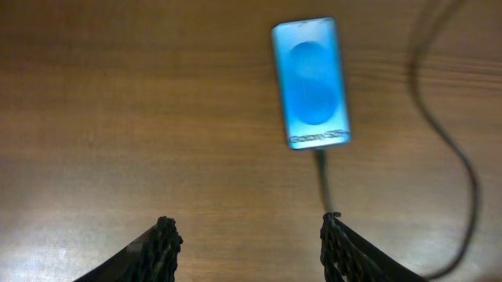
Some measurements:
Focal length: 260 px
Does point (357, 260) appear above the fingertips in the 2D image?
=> no
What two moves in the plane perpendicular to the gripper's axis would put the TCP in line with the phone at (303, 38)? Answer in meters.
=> right 0.064 meters and up 0.048 meters
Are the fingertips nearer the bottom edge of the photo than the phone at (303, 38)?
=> yes
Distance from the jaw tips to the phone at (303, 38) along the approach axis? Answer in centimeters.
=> 26.7 centimeters
